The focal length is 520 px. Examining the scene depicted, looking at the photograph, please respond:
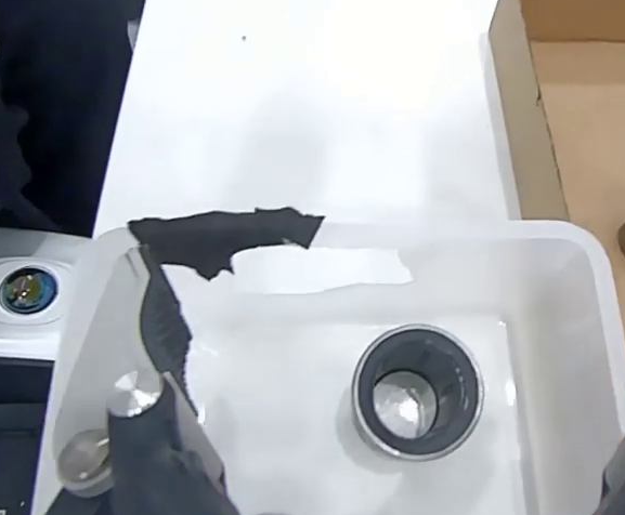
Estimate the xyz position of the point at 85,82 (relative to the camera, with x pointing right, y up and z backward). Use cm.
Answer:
(-23.8, 18.6, -59.7)

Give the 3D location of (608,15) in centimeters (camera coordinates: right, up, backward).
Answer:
(19.7, 16.7, -30.7)

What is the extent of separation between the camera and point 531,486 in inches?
9.61

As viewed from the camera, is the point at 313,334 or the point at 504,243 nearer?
the point at 504,243

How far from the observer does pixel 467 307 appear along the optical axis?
274 millimetres

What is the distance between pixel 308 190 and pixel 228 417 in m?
0.127

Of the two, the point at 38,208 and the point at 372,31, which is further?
the point at 38,208

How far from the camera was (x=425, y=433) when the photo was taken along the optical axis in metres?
0.201

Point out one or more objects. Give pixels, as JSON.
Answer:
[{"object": "dark ring", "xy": [419, 392]}]

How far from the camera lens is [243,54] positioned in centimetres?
34.9

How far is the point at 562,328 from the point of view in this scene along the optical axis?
21.9 cm

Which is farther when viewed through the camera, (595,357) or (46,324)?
(46,324)

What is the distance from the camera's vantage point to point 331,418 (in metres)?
0.266

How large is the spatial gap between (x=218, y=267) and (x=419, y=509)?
0.488ft

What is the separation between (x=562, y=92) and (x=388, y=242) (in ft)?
0.698

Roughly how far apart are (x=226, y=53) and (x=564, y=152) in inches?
9.04

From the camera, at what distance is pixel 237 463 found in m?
0.264

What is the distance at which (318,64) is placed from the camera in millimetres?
343
